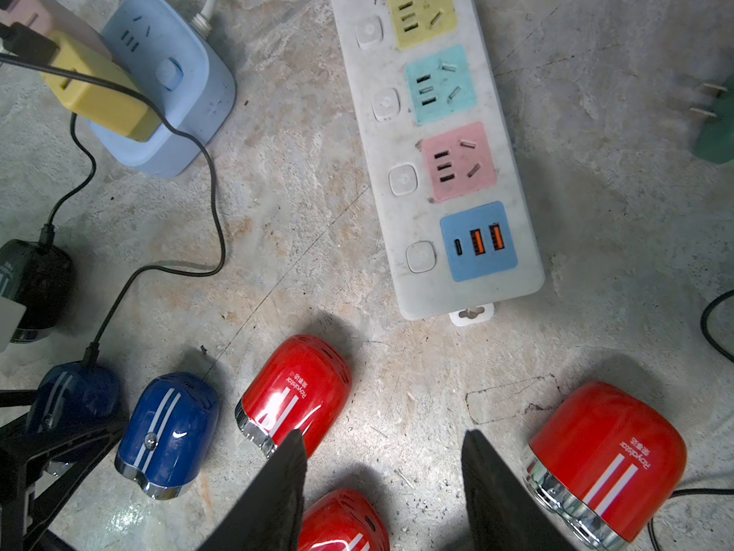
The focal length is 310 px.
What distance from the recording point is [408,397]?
0.200 metres

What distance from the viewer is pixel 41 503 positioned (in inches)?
8.37

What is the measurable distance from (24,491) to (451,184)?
29.9 cm

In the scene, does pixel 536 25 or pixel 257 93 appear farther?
pixel 257 93

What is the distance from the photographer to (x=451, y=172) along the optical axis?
168mm

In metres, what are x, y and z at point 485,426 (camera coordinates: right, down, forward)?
(0.073, 0.086, 0.188)

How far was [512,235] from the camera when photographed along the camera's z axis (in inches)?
6.29

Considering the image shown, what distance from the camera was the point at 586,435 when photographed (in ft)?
0.496

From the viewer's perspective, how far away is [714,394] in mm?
161

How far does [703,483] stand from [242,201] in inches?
12.67

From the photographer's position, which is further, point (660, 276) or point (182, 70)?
point (182, 70)

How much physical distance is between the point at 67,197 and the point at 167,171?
0.284 ft

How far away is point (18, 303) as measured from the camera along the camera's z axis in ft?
0.799

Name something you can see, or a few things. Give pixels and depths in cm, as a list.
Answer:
- power strip (427, 295): 16.9 cm

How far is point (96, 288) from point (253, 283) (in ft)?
0.481

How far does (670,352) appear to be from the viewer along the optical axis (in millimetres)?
167

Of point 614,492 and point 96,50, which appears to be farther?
point 96,50

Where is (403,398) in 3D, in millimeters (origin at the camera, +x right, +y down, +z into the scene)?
(25, 75, 201)
